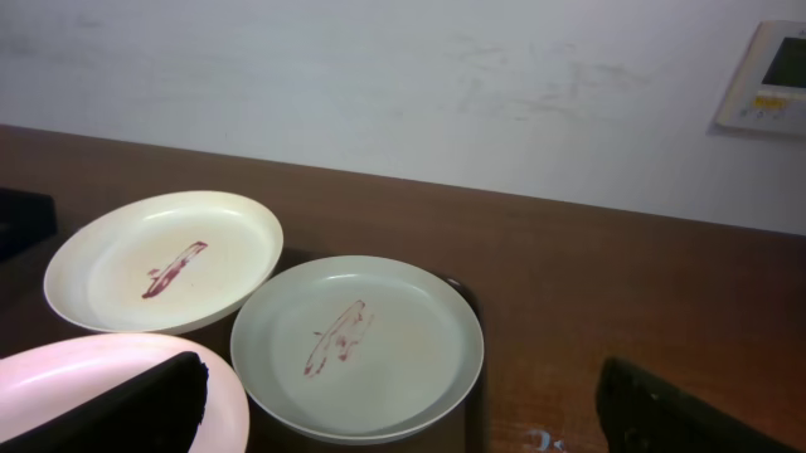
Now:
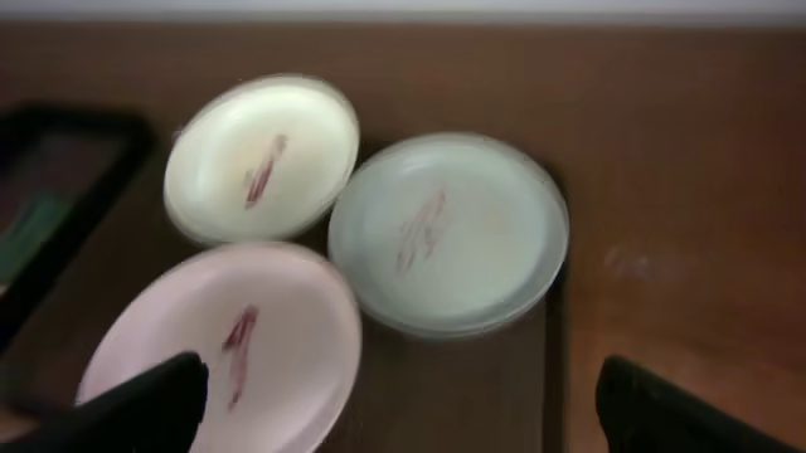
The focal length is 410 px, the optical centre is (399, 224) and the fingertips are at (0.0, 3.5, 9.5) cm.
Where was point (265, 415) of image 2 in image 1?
out of view
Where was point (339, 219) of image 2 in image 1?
[245, 320]
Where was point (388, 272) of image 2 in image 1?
[295, 375]
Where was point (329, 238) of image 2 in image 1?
[231, 338]
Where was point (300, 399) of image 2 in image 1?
out of view
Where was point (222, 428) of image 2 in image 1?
out of view
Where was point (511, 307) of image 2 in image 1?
[429, 417]
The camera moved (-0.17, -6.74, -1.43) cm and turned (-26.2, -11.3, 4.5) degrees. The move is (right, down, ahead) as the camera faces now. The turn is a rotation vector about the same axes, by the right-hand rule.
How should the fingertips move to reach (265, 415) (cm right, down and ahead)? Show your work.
Match in image 1: out of view, so can't triangulate
Estimated depth ≈ 26.1 cm
Right of the camera ≈ -8.6 cm
Down from the camera ≈ 12.3 cm
Offset = (right, down, depth) − fingertips = (-8.6, 12.3, 26.1) − (0.0, 3.5, 9.5) = (-8.6, 8.8, 16.6) cm
If I closed now, would that point be between the fingertips? no
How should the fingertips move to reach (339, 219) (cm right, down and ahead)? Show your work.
Match in image 1: (245, 320)
Lens distortion: small
Without the rotation = (245, 320) rotated by (26.2, 11.3, -4.5) degrees = (334, 137)
Disparity in y = 137 − 219 = -82 px
Pixels from centre = 137 − 224 = -87 px
Depth = (focal length × move down − pixels from centre × move ahead) ÷ disparity = (410 × (-6.74) − (-87) × (-1.43)) ÷ (-82) = (-2763.4 − 124.41) ÷ (-82) = -2887.81 ÷ (-82) = 35.2 cm
Right of the camera = (x − centre x) × depth ÷ focal length = (339 − 399) × 35.2 ÷ 410 = -5.2 cm
Down from the camera = (y − centre y) × depth ÷ focal length = (219 − 224) × 35.2 ÷ 410 = -0.4 cm
Offset = (right, down, depth) − fingertips = (-5.2, -0.4, 35.2) − (0.0, 3.5, 9.5) = (-5.2, -3.9, 25.7) cm
If I closed now, would that point be between the fingertips? no
